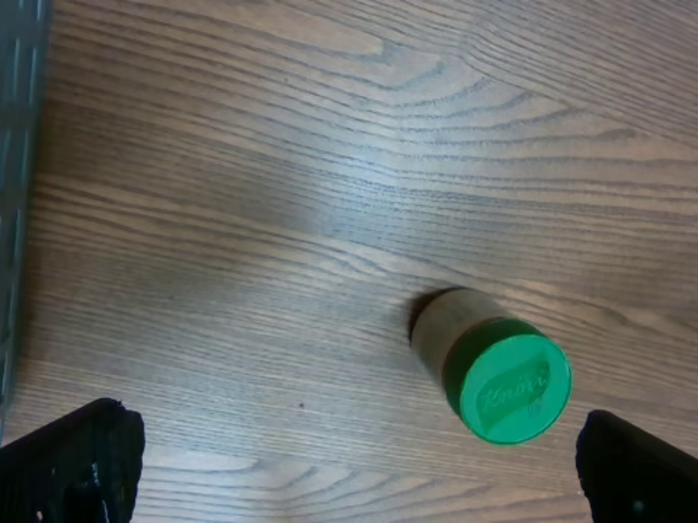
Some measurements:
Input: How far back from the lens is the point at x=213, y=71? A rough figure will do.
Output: 266 millimetres.
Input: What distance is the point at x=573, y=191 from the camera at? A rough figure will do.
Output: 321 millimetres.
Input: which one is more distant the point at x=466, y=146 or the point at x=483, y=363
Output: The point at x=466, y=146.
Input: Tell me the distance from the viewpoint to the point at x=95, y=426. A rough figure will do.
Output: 86 millimetres.
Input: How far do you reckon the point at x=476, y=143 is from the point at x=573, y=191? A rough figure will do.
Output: 80 millimetres.
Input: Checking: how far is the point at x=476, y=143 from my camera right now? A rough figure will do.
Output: 301 millimetres.
